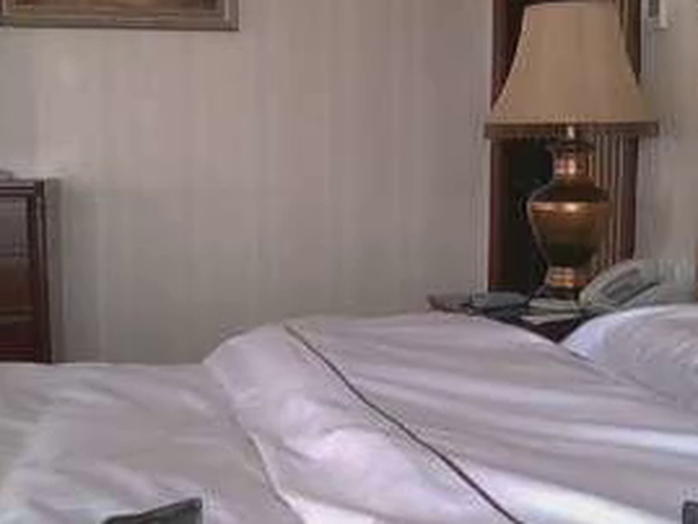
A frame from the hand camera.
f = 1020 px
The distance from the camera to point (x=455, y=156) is 3.8 m.
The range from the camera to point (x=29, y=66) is 3.5 m.
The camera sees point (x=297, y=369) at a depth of 1.3 m.
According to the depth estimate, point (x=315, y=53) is 3.6 m from the camera.
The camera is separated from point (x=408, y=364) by 1.3 m.
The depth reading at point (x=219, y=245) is 3.6 m.
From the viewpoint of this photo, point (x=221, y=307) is 3.6 m away.
